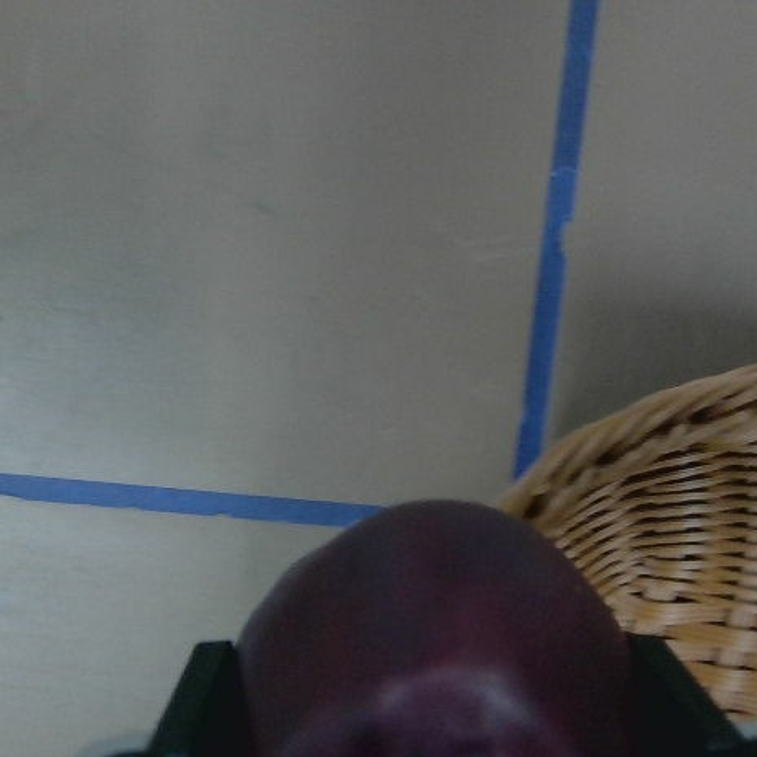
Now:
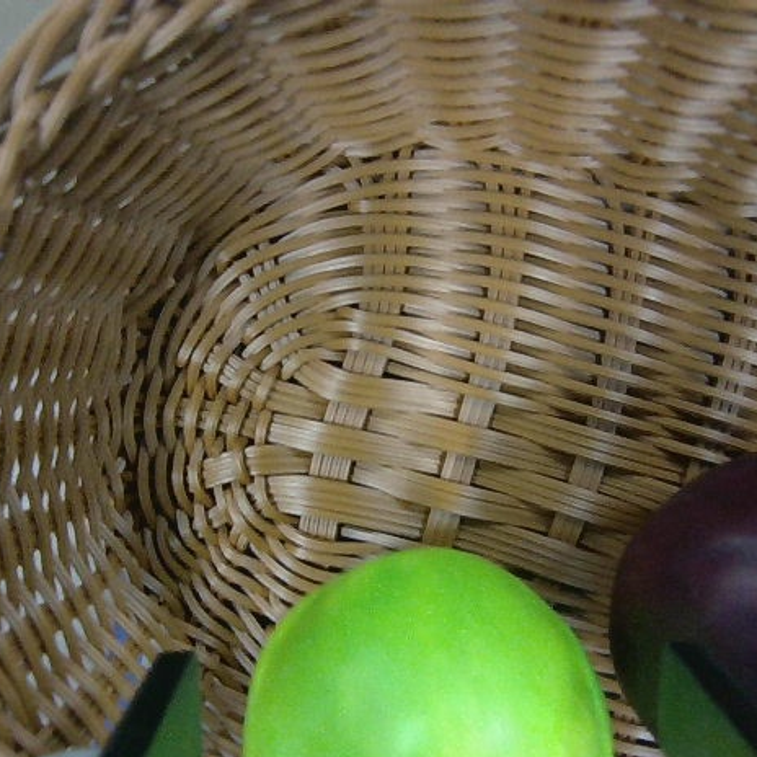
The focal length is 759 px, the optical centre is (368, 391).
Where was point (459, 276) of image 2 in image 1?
[723, 530]
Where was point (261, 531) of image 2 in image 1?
hidden
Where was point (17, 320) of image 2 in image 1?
hidden
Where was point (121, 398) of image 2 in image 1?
hidden
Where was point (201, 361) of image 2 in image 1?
hidden
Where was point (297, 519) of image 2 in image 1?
hidden
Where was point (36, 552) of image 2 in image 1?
hidden
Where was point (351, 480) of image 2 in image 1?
hidden
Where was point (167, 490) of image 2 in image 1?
hidden
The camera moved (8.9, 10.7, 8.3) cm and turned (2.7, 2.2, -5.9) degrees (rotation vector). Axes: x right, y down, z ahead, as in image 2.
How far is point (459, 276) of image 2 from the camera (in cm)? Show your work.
In image 1: (723, 530)
Lens distortion: small
Corrected for the turn = (723, 530) rotated by (-2.7, -2.2, 5.9) degrees = (674, 599)
Disparity in y = 599 − 276 = 323 px
Pixels from centre = 599 − 391 = 208 px
Depth = (focal length × move down − pixels from centre × move ahead) ÷ disparity = (759 × 10.7 − 208 × 8.3) ÷ 323 = (8121.3 − 1726.4) ÷ 323 = 6394.9 ÷ 323 = 19.8 cm
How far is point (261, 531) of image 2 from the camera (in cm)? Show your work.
In image 1: hidden, so can't triangulate
Depth ≈ 20.7 cm
